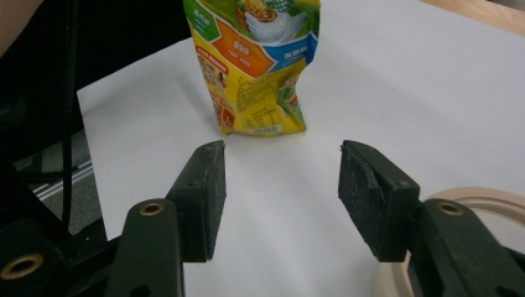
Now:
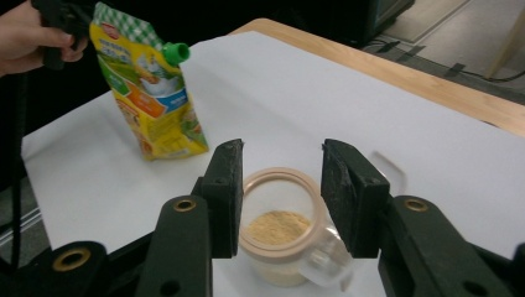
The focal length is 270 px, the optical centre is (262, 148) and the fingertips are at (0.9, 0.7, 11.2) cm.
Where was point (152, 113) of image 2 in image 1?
[251, 69]
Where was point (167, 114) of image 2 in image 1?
[271, 73]
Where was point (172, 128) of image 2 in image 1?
[268, 94]
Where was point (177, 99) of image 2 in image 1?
[295, 51]
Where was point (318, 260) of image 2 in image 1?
out of view
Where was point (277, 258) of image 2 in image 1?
out of view
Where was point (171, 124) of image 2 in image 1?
[268, 89]
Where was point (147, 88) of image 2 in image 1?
[253, 29]
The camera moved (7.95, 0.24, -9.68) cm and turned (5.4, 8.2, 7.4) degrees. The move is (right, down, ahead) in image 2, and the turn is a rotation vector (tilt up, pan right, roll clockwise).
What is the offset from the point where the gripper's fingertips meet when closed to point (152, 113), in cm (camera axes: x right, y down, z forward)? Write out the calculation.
In image 1: (251, 69)
Lens distortion: small
Without the rotation = (251, 69) rotated by (-5.4, -8.2, -7.4) degrees = (204, 99)
Shift in x = 204 - 152 = 52 px
Pixels from centre = 204 - 262 = -58 px
Depth = (focal length × move right - pixels from centre × move ahead) / shift = (270 × 7.95 - (-58) × (-9.68)) / 52 = (2146.5 - 561.44) / 52 = 1585.06 / 52 = 30.5 cm
Right of the camera = (x - centre x) × depth / focal length = (152 - 262) × 30.5 / 270 = -12.4 cm
Down from the camera = (y - centre y) × depth / focal length = (113 - 148) × 30.5 / 270 = -4.0 cm
From the fingertips = (right, down, depth) - fingertips = (-12.4, -4.0, 30.5) - (0.9, 0.7, 11.2) = (-13.3, -4.7, 19.3) cm
If I closed now, would that point be between the fingertips? no
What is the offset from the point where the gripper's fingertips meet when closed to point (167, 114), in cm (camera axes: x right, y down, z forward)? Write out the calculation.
In image 1: (271, 73)
Lens distortion: small
Without the rotation = (271, 73) rotated by (-5.4, -8.2, -7.4) degrees = (225, 101)
Shift in x = 225 - 167 = 58 px
Pixels from centre = 225 - 262 = -37 px
Depth = (focal length × move right - pixels from centre × move ahead) / shift = (270 × 7.95 - (-37) × (-9.68)) / 58 = (2146.5 - 358.16) / 58 = 1788.34 / 58 = 30.8 cm
Right of the camera = (x - centre x) × depth / focal length = (167 - 262) × 30.8 / 270 = -10.8 cm
Down from the camera = (y - centre y) × depth / focal length = (114 - 148) × 30.8 / 270 = -3.9 cm
From the fingertips = (right, down, depth) - fingertips = (-10.8, -3.9, 30.8) - (0.9, 0.7, 11.2) = (-11.7, -4.6, 19.6) cm
If I closed now, would that point be between the fingertips? no
